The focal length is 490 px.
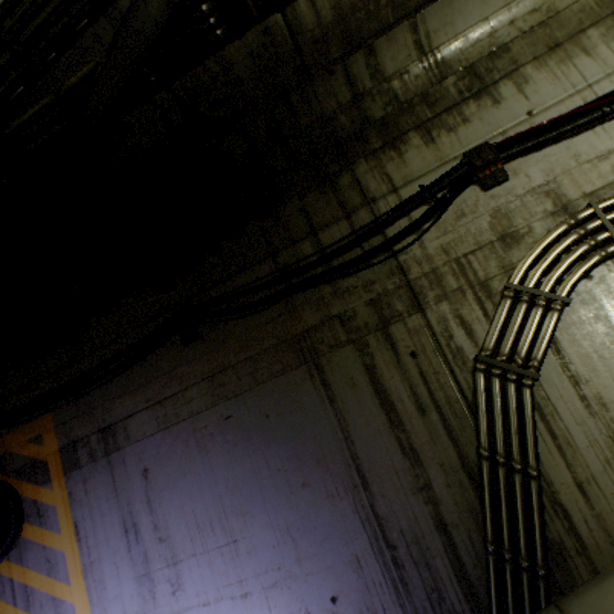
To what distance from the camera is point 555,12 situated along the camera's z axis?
4.55 metres

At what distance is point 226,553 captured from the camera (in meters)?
4.02

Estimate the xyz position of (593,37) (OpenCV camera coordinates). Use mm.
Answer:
(2270, -2131, 4403)

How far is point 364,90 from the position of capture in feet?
15.7

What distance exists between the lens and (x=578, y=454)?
3.53 meters

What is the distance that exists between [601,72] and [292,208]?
266 centimetres

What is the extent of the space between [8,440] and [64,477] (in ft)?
3.11

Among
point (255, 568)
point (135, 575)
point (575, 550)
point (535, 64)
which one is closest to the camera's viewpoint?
point (575, 550)

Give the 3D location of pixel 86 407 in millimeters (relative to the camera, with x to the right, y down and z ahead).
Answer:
(-2346, 1070, 4899)

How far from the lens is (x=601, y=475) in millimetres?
3455

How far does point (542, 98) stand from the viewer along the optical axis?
4381 millimetres

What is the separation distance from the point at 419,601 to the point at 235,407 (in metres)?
2.14

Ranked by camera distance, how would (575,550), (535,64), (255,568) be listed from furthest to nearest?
(535,64) → (255,568) → (575,550)

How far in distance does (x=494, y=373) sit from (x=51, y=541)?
4496mm

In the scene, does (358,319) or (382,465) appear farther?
(358,319)

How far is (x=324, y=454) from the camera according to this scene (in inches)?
159

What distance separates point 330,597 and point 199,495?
1.42 m

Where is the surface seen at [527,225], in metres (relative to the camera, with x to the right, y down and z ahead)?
(1.71, -0.61, 4.11)

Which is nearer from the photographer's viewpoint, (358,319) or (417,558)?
(417,558)

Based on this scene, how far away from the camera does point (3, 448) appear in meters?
5.08

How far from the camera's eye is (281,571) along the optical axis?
3.85 meters

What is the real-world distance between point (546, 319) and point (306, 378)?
1904 mm

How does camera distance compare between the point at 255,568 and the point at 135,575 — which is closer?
the point at 255,568
